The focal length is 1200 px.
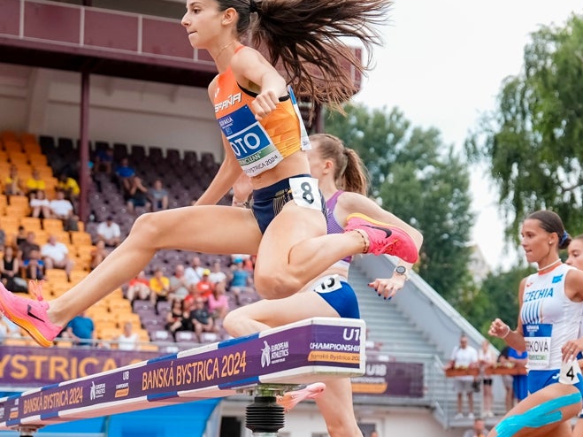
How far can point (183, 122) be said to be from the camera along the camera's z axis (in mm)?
32602

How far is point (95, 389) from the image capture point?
20.6 ft

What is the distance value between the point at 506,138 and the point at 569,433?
2973 centimetres

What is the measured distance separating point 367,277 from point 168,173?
615cm

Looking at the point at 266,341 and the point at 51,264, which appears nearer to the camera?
the point at 266,341

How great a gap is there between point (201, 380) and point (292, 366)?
800mm

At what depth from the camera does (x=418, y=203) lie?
6786 centimetres

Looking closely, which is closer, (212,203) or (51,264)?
(212,203)

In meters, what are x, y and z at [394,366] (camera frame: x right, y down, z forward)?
(2.12, 3.07, 24.62)

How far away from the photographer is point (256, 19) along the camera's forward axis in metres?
6.15

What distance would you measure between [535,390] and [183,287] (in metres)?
16.6

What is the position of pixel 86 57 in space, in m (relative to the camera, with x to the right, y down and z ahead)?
(-4.62, -3.63, 27.28)

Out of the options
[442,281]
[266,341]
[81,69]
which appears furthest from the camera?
[442,281]

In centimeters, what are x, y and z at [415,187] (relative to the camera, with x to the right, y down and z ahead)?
(708, -180, 6827)

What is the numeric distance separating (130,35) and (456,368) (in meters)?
10.4

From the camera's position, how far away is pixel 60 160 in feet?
95.8

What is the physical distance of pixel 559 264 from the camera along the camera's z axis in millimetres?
8239

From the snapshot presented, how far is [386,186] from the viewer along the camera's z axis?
7039 cm

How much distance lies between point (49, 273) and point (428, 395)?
8486 mm

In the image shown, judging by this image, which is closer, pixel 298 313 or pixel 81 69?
pixel 298 313

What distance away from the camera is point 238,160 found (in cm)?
577

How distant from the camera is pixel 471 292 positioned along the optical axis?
222ft

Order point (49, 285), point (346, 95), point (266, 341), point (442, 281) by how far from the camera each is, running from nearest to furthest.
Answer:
point (266, 341)
point (346, 95)
point (49, 285)
point (442, 281)
